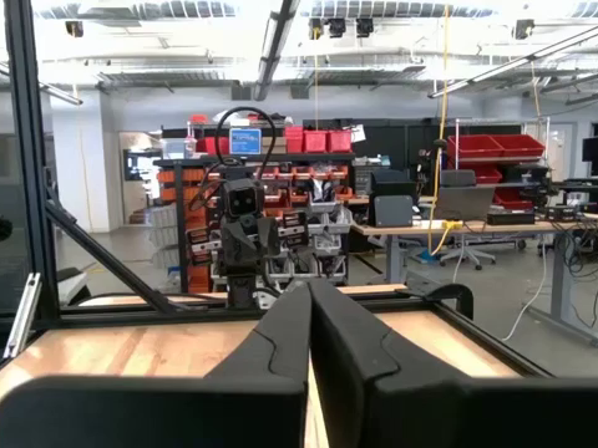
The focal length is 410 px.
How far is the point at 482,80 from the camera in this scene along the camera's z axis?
4.907 meters

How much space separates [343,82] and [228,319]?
4.528 meters

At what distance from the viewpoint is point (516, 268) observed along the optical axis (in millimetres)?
3950

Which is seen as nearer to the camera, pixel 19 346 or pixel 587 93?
pixel 19 346

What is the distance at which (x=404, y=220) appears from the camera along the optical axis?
7.457ft

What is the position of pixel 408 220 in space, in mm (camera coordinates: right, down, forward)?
(585, -16, 2276)

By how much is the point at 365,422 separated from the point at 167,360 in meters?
0.582

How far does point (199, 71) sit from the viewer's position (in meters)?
4.492

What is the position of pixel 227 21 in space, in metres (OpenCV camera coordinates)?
(-0.659, -1.849, 3.691)

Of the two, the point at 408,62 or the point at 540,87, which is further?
the point at 540,87

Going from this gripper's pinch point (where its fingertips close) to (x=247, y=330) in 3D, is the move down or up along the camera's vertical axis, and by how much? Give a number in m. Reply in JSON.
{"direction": "down", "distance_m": 0.162}

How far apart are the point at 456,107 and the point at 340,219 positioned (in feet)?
11.847

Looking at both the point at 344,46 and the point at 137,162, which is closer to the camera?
the point at 344,46

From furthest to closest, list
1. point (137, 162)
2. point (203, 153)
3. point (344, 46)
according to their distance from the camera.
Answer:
1. point (137, 162)
2. point (344, 46)
3. point (203, 153)

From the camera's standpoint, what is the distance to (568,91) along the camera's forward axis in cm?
517.9

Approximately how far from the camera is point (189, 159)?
8.129 ft

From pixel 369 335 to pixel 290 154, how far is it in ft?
6.893

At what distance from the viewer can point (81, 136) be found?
466.3cm

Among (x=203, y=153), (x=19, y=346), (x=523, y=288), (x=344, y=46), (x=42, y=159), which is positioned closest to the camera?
(x=19, y=346)

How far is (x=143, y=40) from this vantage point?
4.032 meters

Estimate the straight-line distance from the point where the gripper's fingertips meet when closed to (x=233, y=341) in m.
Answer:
0.572

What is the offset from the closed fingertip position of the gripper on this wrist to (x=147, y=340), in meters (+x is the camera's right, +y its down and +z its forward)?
(-0.249, 0.171, 0.538)

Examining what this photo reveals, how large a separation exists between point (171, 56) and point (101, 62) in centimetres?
82.2

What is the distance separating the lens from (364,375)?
63 millimetres

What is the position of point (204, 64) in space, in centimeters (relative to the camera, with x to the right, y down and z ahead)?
(-104.4, -176.8, 444.5)

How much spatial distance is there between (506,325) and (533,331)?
149mm

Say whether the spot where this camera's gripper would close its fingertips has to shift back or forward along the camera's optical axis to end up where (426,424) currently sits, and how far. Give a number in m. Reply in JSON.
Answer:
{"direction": "back", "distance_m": 0.065}
